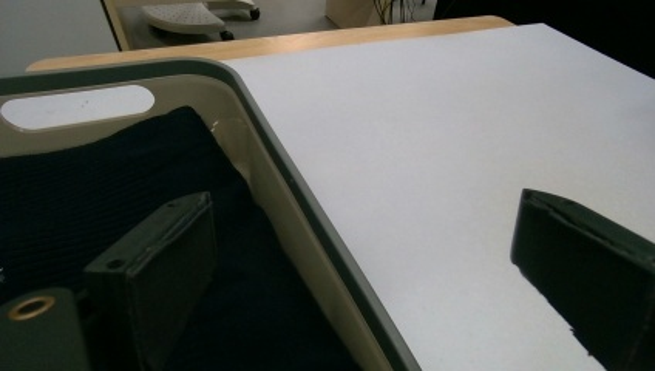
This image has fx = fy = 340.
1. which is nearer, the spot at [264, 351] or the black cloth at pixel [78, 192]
the spot at [264, 351]
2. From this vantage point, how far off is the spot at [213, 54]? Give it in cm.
45.5 cm
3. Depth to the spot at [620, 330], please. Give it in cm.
6.5 cm
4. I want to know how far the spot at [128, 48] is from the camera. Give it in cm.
125.6 cm
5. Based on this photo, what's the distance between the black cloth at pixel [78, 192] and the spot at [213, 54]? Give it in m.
0.322 m
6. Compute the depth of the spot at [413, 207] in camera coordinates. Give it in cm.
27.5 cm
